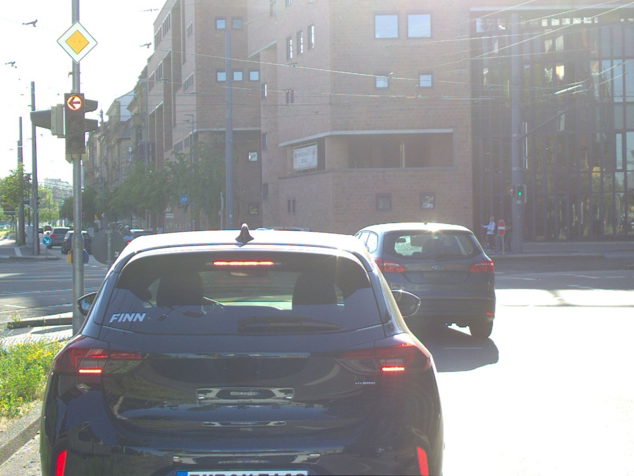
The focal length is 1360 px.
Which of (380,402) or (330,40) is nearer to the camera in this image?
(380,402)

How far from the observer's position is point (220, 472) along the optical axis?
525cm

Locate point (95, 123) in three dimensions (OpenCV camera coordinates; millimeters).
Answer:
(-2927, -1500, 17932)

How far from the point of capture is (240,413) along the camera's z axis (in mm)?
5308

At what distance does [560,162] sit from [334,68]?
13.7 m

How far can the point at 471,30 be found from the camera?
74.4 meters

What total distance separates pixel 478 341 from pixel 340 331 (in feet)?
38.3

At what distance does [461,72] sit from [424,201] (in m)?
7.29

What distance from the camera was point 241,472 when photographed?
5173mm

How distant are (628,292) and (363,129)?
4733 centimetres

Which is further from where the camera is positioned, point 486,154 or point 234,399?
point 486,154

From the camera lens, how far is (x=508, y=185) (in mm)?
75873

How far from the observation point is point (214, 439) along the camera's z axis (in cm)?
528

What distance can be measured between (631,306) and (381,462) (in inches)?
782

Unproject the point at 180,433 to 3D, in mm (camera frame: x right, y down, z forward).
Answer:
(-535, 758, 5297)

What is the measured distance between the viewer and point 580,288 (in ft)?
97.0

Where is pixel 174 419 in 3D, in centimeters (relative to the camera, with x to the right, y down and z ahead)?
(-55, 70, 528)

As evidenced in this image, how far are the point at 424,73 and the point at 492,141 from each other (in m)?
5.27

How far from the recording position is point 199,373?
17.4 ft

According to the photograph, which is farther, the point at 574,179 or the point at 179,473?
the point at 574,179

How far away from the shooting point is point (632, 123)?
235ft
